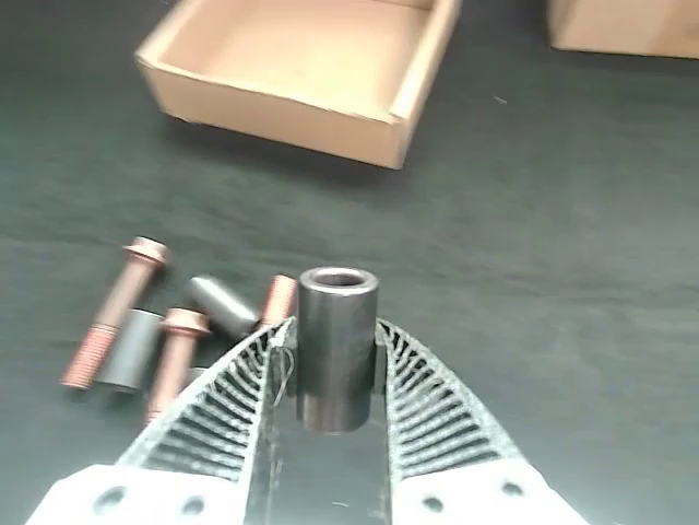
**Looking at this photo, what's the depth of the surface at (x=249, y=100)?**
27.4 centimeters

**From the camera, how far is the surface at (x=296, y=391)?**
12.7 centimeters

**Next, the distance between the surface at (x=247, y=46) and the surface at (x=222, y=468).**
32.5 centimeters

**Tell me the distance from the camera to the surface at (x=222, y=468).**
8.3 centimeters

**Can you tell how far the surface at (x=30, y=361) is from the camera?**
24.5 centimeters

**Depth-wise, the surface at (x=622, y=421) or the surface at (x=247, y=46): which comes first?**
the surface at (x=622, y=421)

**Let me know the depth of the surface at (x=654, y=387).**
21.8 centimeters

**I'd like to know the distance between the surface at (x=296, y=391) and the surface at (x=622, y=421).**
16.0 centimeters

